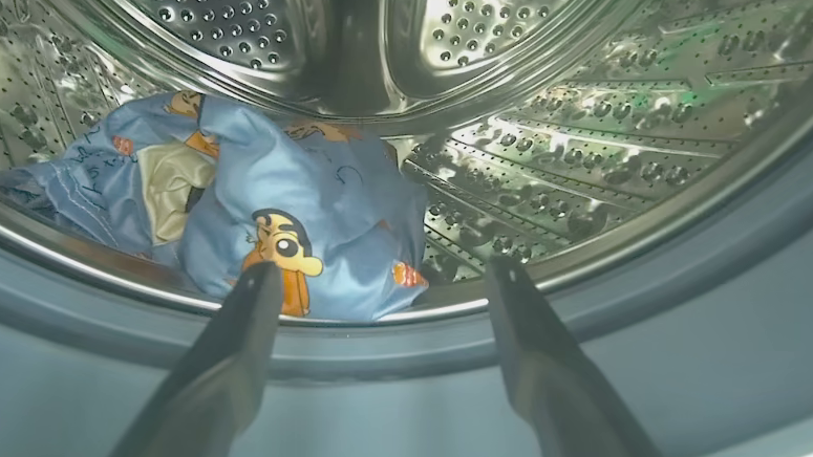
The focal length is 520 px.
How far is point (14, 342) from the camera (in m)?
0.155
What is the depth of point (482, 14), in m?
0.412
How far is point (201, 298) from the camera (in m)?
0.200
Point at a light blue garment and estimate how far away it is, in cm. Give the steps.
Pixel: (311, 205)
Edges: (199, 287), (239, 104)
Apparent size = sqrt((239 - 199)^2 + (287 - 104)^2) = 187 px
Actual size ≈ 7.5 cm
Depth = focal length * actual size / apparent size = 520 * 7.5 / 187 = 20.9 cm
